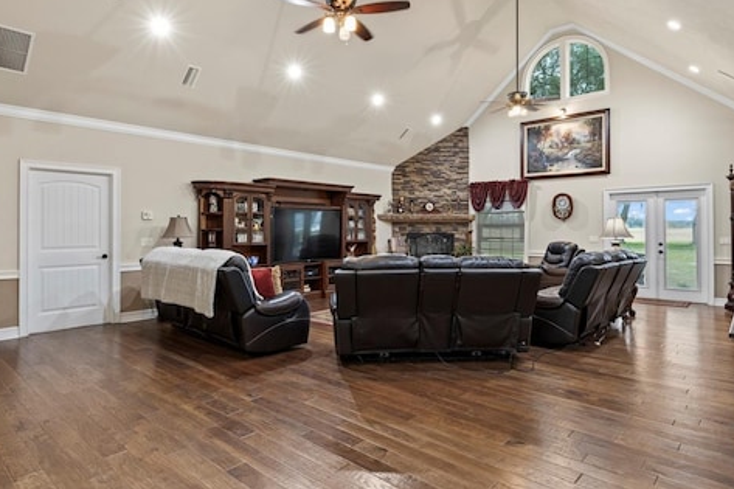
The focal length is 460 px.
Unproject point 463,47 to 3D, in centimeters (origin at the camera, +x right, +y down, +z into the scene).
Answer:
(163, -334, 765)

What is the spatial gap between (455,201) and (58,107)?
7.38 meters

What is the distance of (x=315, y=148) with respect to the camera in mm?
8587

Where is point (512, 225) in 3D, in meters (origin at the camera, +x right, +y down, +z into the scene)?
(3.03, -0.40, 9.51)

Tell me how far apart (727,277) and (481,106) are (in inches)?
213

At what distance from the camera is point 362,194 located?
9392 millimetres

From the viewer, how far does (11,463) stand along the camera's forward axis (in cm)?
260

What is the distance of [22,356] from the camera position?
468 cm

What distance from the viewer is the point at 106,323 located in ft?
20.1

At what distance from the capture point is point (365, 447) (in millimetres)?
2721

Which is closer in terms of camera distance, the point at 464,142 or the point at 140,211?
the point at 140,211

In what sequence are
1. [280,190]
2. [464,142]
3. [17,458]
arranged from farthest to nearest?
[464,142], [280,190], [17,458]

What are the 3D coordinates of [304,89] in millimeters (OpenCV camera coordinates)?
(-941, -2376, 6985)

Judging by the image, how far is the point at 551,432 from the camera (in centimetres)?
287

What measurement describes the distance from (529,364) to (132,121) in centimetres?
575

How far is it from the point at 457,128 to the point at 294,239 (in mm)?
4568

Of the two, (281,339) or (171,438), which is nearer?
(171,438)

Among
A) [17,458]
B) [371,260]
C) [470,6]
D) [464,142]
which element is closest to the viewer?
[17,458]

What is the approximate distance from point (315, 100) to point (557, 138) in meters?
4.85

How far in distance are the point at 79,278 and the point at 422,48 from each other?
5.85 metres

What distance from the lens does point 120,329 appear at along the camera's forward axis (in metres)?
5.81

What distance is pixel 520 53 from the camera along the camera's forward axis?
8.85m

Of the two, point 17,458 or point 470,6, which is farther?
point 470,6
